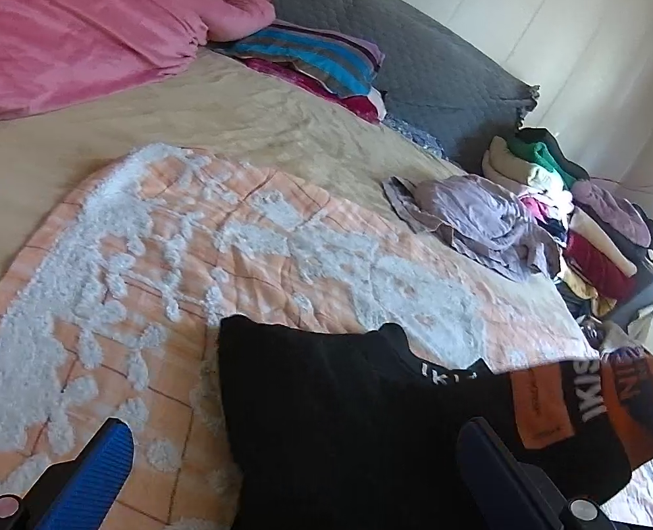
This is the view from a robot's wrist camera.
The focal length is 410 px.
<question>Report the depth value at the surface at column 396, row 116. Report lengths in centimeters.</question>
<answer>190</answer>
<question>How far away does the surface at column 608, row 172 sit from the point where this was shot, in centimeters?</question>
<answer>223</answer>
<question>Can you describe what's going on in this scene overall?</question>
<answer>A gripper is reaching over a bed with a beige sheet and a peach-and-white blanket, where a black garment with orange patches lies in front. A pile of mixed clothes sits on the right, and a striped pillow and bright pink fabric are toward the back near a grey headboard.</answer>
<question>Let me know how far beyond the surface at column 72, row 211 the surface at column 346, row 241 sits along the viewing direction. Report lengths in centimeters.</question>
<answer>22</answer>
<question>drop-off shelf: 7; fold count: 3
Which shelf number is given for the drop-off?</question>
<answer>Shelf 7.</answer>
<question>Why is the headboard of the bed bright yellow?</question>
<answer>It isn't yellow; it's dark grey.</answer>
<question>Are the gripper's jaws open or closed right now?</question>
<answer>They're open.</answer>
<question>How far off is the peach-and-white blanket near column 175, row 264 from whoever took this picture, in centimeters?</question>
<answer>32</answer>
